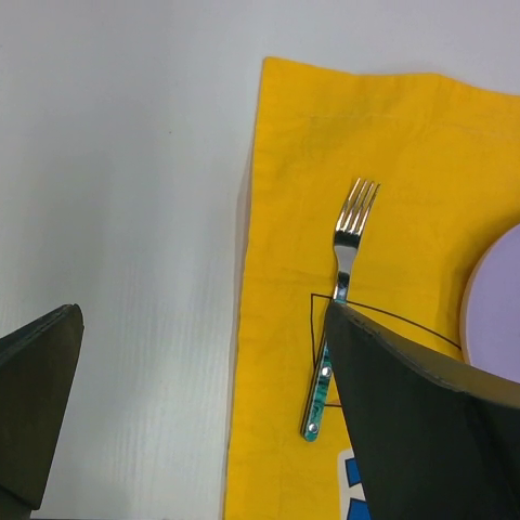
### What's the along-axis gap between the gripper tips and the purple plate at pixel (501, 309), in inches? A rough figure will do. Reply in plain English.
The purple plate at pixel (501, 309) lies ahead of the gripper tips, along the gripper axis, by 5 in.

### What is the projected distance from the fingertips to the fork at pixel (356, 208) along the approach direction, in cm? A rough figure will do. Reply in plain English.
Along the gripper's pointing direction, the fork at pixel (356, 208) lies ahead of the fingertips by 18 cm.

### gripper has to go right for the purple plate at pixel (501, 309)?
Yep.

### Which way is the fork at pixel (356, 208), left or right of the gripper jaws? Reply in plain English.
To reach the fork at pixel (356, 208), the hand has to go right.

